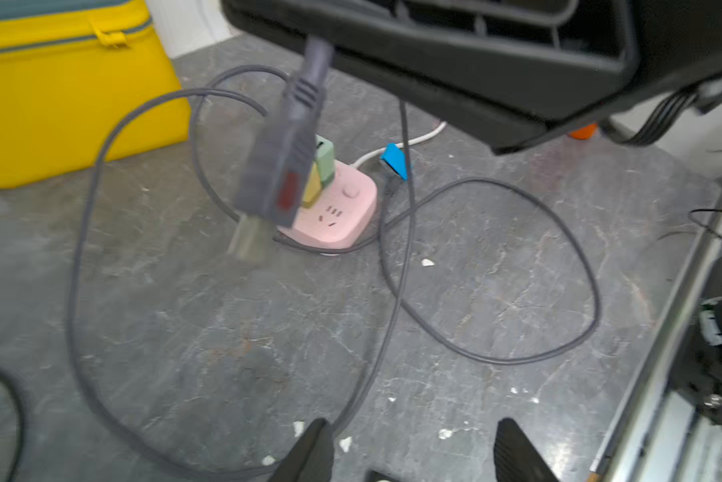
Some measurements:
so is the pink power strip at pixel (x=337, y=213) left of the tool tip or what
(Y/N) -> Y.
Measured only along the gripper's pointing direction, how far away from the fingertips is the pink power strip at pixel (x=337, y=213) (centimeters)? Number only. -> 26.8
